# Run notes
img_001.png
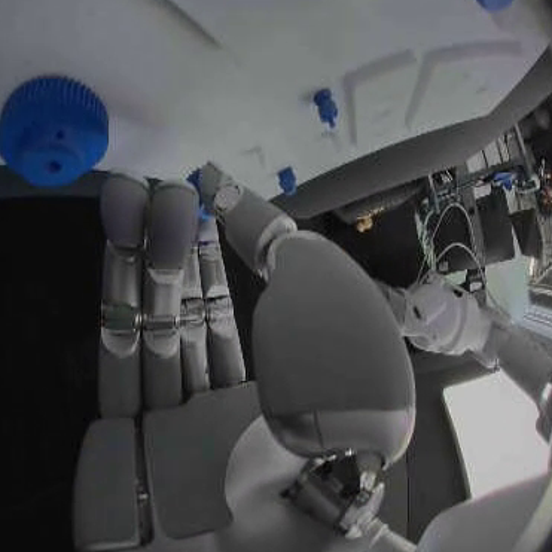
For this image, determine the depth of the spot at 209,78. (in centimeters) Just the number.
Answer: 8.0
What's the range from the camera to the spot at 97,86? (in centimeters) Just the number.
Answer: 5.1
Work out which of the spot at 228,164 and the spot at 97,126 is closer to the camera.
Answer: spot at 97,126
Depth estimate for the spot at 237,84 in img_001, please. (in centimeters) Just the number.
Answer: 9.1
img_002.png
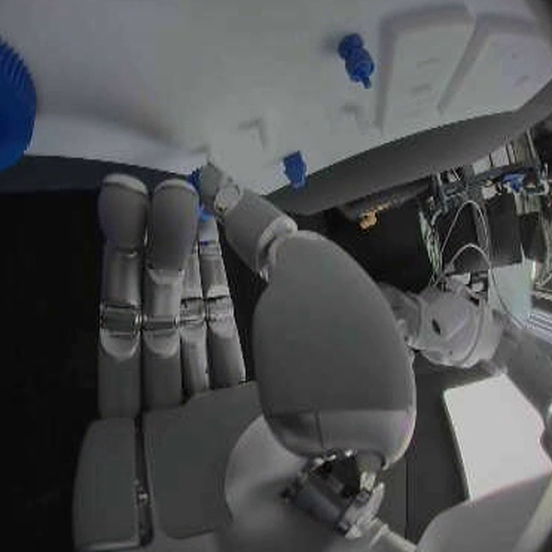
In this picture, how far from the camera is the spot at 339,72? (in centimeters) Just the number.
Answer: 9.0
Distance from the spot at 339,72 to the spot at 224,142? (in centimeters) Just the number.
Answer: 8.6
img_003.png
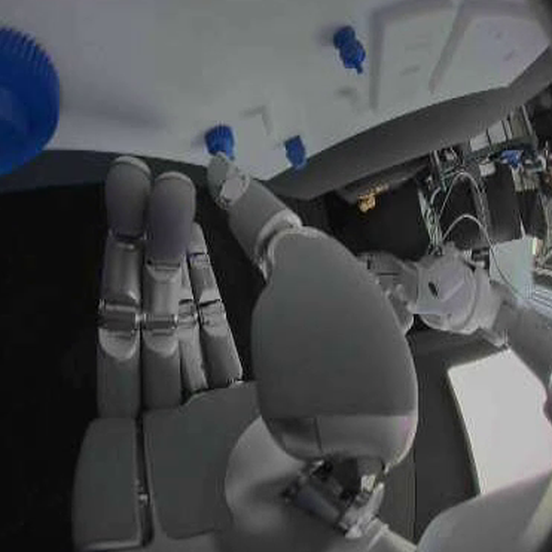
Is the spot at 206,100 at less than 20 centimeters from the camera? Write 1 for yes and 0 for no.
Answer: 1
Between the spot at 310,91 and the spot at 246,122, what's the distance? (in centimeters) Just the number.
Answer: 5.2
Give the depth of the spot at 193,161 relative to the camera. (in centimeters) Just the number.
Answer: 15.9
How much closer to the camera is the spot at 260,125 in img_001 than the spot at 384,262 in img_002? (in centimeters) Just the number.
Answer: 217.0
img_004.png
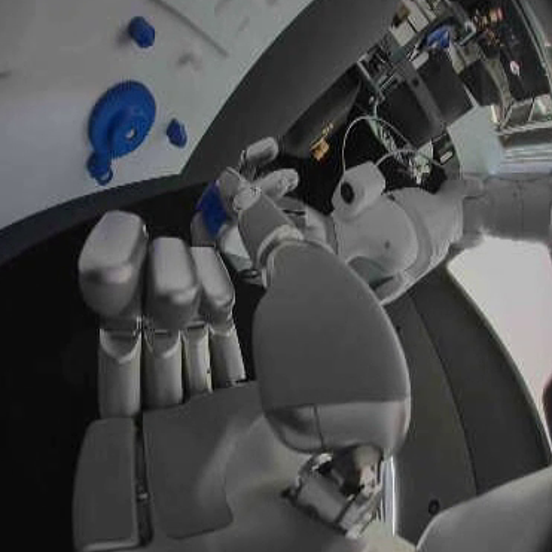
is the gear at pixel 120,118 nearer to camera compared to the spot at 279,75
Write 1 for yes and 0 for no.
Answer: 1
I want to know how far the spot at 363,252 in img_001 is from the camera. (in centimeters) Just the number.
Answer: 248.0
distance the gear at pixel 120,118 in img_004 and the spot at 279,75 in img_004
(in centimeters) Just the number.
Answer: 26.6
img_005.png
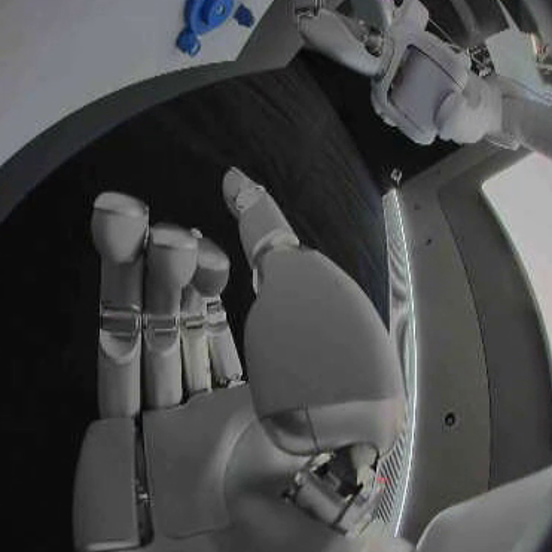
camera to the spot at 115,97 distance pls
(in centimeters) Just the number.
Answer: 12.7
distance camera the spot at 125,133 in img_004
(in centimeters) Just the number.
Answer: 11.2
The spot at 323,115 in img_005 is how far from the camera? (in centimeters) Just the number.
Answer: 179.6
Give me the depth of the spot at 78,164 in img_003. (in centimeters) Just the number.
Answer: 8.6
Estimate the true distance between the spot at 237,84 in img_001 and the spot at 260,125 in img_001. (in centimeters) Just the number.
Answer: 4.5
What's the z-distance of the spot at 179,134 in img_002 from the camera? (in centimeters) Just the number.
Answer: 10.2
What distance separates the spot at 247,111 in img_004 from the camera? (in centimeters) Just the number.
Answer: 29.9
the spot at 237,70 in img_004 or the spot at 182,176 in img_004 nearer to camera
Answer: spot at 237,70 in img_004
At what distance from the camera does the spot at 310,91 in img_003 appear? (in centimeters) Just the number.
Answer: 12.2
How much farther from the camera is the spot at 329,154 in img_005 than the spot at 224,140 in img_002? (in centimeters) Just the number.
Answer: 149.1
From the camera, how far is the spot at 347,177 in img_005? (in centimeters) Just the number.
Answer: 173.3
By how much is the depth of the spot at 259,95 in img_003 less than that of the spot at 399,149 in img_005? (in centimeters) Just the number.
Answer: 197.3
